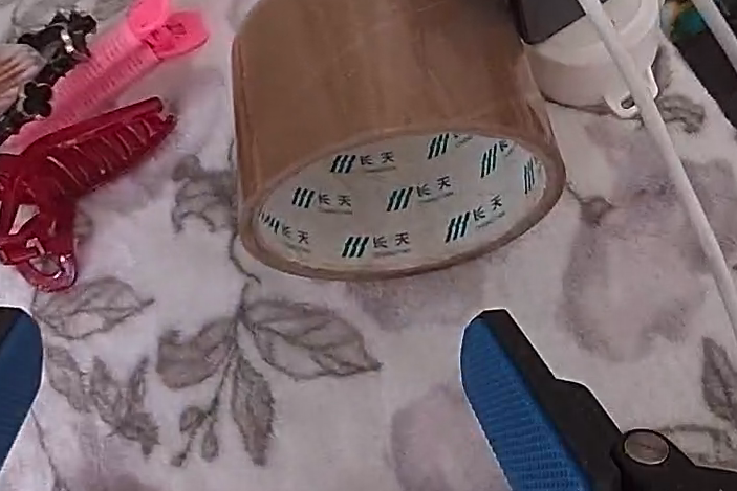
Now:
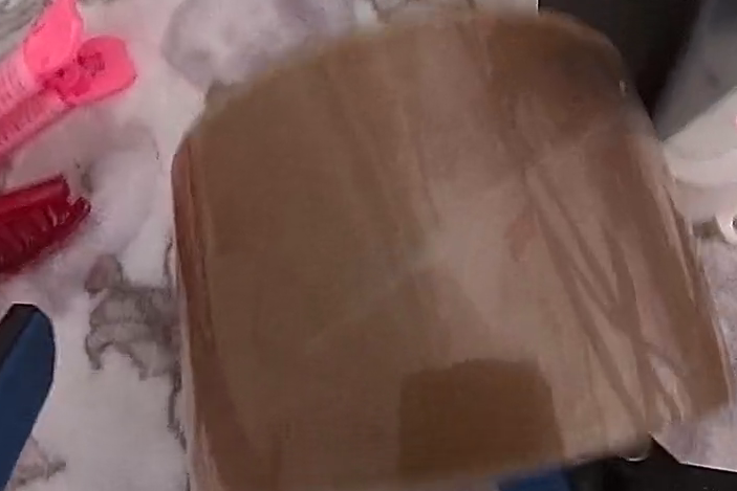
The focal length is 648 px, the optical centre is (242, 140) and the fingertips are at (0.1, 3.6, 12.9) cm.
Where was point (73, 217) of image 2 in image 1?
[164, 130]
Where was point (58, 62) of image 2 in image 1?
[152, 26]
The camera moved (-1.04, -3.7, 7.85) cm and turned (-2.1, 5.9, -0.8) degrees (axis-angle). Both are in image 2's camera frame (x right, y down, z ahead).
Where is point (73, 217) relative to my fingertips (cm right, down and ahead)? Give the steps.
In image 1: (164, 130)
Lens distortion: small
Without the rotation = (164, 130) rotated by (2.1, -5.9, 0.8) degrees = (95, 104)
Shift in y = 104 - 217 = -113 px
Pixels from centre = 104 - 140 = -36 px
Depth = (focal length * move down - pixels from centre * move ahead) / shift = (648 * (-3.7) - (-36) * 7.85) / (-113) = (-2397.6 - (-282.6)) / (-113) = -2115 / (-113) = 18.7 cm
Right of the camera = (x - centre x) * depth / focal length = (73 - 242) * 18.7 / 648 = -4.9 cm
Down from the camera = (y - centre y) * depth / focal length = (217 - 140) * 18.7 / 648 = 2.2 cm
Offset = (right, down, depth) - fingertips = (-4.9, 2.2, 18.7) - (0.1, 3.6, 12.9) = (-5.0, -1.4, 5.8) cm
If I closed now, would that point be between the fingertips? no
